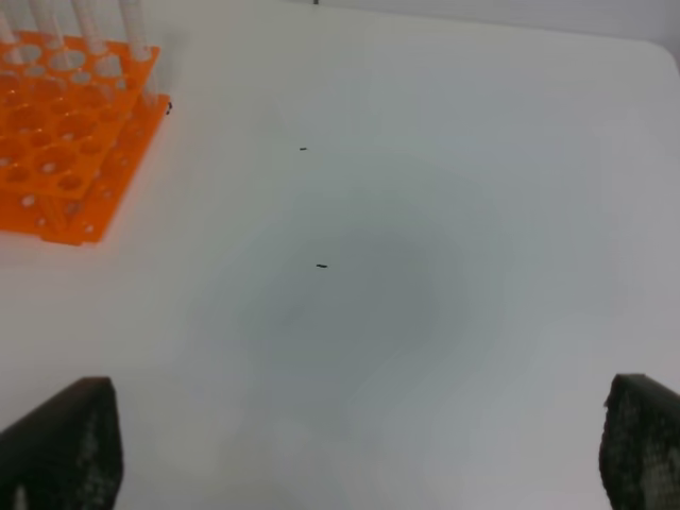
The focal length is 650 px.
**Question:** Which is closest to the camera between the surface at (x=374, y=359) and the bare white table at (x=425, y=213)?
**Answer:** The surface at (x=374, y=359) is nearer.

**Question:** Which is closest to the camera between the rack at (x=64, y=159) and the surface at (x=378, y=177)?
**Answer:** The rack at (x=64, y=159) is nearer.

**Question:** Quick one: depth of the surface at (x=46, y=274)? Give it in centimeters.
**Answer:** Close to 46.2 centimeters.

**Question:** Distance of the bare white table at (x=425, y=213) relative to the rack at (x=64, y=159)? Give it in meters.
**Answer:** Looks like 0.271 meters.

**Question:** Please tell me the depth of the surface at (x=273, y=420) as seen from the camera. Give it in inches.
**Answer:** The surface at (x=273, y=420) sits about 15.7 inches away.

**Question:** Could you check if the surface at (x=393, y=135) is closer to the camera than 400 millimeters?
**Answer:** No.

